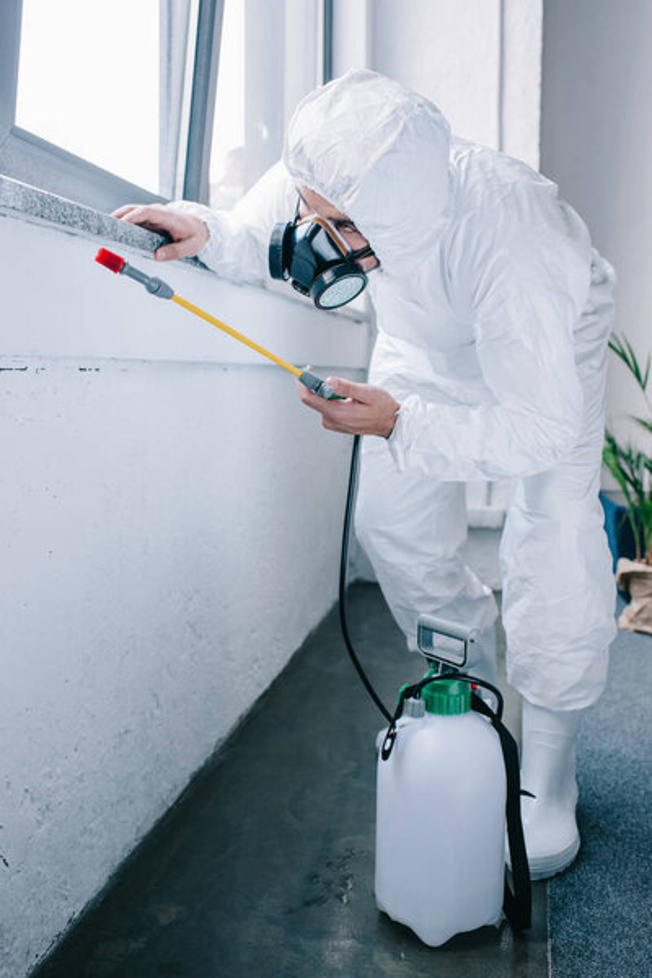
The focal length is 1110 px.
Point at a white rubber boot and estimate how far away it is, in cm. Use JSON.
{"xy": [550, 788], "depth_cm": 183.9}
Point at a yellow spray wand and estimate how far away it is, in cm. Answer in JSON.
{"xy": [196, 310], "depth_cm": 152.7}
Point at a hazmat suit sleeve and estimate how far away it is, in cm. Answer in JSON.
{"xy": [509, 359], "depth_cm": 160.7}
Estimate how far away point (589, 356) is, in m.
1.86
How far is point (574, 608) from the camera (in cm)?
179.6
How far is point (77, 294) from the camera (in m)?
1.52
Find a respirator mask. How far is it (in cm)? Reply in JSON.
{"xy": [317, 261], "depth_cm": 164.3}
